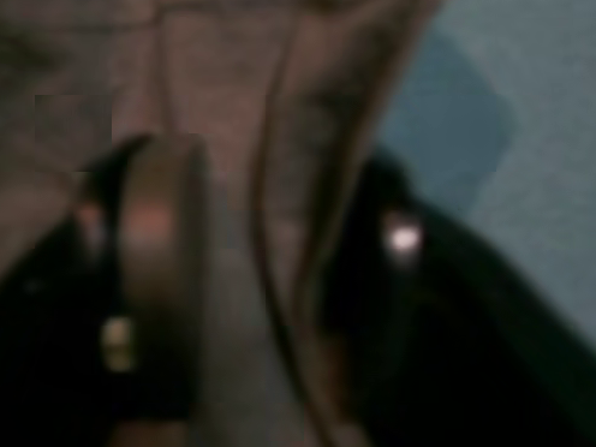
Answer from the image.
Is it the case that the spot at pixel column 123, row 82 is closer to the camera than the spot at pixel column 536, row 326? Nope.
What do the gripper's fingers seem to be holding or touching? Brownish, creased fabric
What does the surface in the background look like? A plain blue-grey surface
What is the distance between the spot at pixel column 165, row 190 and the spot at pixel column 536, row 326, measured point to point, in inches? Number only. 2.0
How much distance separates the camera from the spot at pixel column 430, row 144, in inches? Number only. 4.0
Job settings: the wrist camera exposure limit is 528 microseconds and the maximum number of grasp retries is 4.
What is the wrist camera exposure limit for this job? The wrist camera exposure limit is 528 microseconds.
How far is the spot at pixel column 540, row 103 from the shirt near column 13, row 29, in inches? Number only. 3.7
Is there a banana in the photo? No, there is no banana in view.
